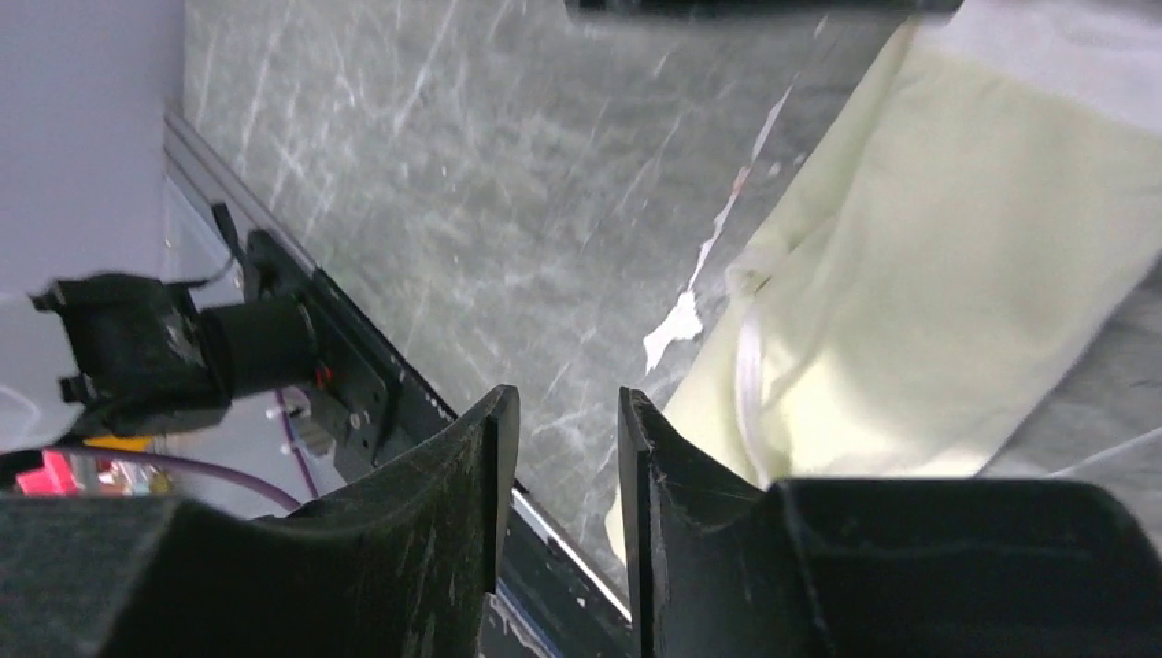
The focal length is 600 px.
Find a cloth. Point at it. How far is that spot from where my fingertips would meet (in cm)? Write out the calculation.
Where the fingertips would meet: at (568, 401), depth ~ 14.9 cm
Cloth: at (950, 252), depth ~ 15.9 cm
Forward = object depth - fingertip depth = 15.9 - 14.9 = 1.0 cm
Right of the fingertips ~ 10.3 cm
Down from the fingertips ~ -3.8 cm
Straight-line distance = sqrt(forward**2 + right**2 + down**2) = sqrt(1.0**2 + 10.3**2 + (-3.8)**2) = 11.0 cm
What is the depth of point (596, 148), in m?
0.240
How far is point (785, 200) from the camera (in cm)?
19.0
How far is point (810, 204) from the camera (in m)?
0.185
